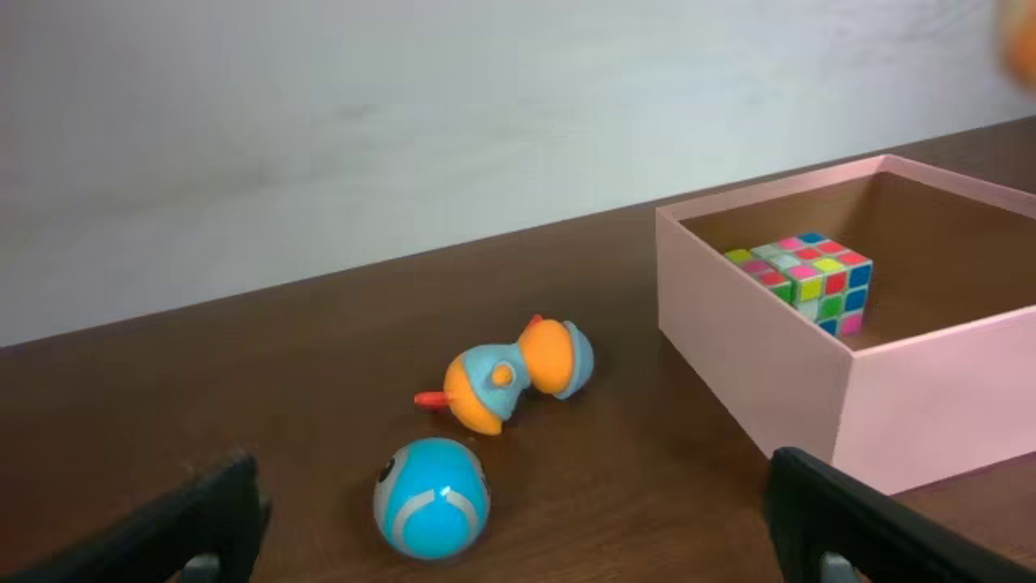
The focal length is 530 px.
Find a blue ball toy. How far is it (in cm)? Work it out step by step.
Pixel: (429, 491)
Endpoints: (374, 498), (489, 498)
Span in the image = 489 - 374 = 115 px
True span ≈ 5.7 cm
Distance from the camera = focal length * true span / span in the image = 530 * 5.7 / 115 = 26.3 cm
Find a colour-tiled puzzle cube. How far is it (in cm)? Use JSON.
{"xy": [806, 268], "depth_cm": 35.5}
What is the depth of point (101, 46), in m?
0.476
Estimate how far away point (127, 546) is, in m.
0.063
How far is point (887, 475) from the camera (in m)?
0.252
